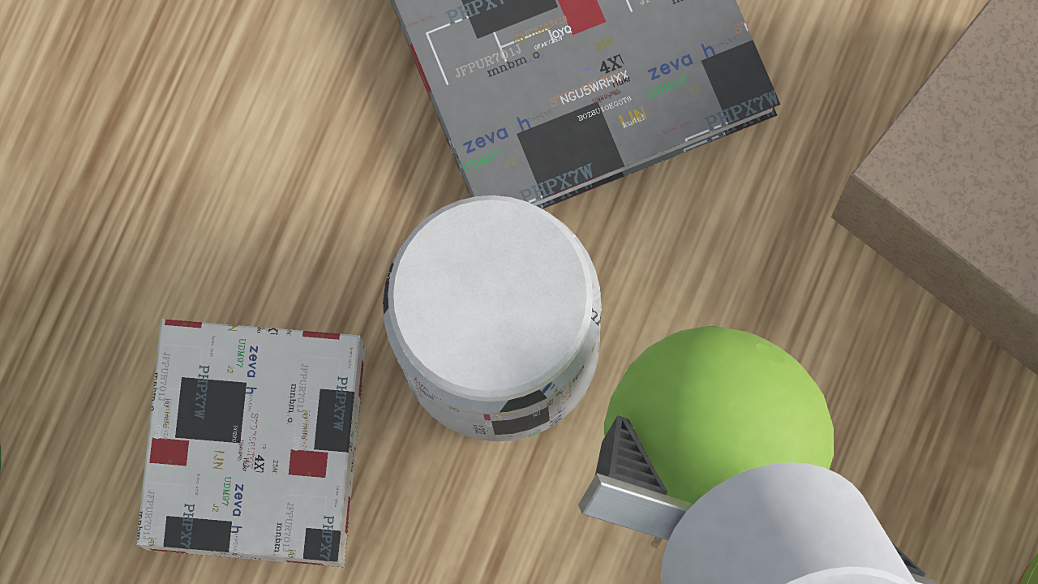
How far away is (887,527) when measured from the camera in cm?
102.6

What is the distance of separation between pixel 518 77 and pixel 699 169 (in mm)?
77

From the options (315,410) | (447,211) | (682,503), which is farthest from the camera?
(315,410)

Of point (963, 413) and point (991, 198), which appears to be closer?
point (991, 198)

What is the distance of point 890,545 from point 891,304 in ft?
0.721

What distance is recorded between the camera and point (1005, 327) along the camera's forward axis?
100.4 cm

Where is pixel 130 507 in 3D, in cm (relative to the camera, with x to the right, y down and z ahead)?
(-14.5, 8.0, 103.4)

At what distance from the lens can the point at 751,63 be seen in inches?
40.88

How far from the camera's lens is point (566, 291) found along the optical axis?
0.933 m

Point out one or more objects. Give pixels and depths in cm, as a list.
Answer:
- box (251, 443): 100.8 cm

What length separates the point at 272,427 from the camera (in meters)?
1.008

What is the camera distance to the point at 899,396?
3.395 feet

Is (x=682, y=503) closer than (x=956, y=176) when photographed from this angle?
Yes

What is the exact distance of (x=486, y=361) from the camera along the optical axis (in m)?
0.930

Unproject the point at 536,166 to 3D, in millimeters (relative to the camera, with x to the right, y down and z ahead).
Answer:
(6, -47, 1034)

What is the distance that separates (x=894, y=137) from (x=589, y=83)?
0.127 m

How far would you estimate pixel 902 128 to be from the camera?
0.972 meters

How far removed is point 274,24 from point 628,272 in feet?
0.546
